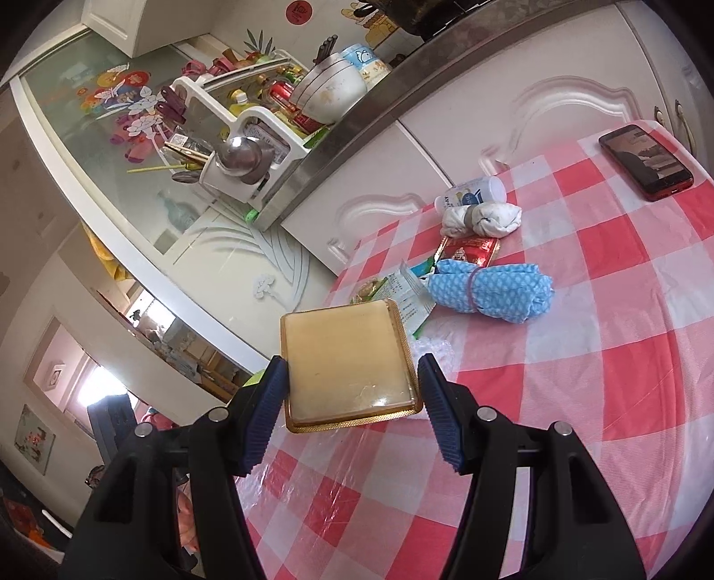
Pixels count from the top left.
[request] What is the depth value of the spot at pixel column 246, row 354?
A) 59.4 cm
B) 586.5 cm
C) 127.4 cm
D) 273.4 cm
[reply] A) 59.4 cm
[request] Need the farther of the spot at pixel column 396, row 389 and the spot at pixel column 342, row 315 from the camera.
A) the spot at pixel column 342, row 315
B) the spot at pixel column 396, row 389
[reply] A) the spot at pixel column 342, row 315
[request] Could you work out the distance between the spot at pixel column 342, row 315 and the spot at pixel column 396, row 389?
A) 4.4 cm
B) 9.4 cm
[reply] A) 4.4 cm
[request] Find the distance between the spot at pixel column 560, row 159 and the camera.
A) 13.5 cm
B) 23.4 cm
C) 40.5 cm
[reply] B) 23.4 cm
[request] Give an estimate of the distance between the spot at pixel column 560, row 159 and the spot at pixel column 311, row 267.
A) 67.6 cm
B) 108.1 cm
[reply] A) 67.6 cm
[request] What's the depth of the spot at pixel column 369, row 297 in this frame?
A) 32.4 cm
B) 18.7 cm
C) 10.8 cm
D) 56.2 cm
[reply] A) 32.4 cm
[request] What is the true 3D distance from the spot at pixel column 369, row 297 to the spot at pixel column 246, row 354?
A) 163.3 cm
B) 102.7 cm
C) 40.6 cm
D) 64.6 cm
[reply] C) 40.6 cm
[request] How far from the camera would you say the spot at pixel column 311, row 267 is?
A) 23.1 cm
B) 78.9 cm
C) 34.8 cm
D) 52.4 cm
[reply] B) 78.9 cm
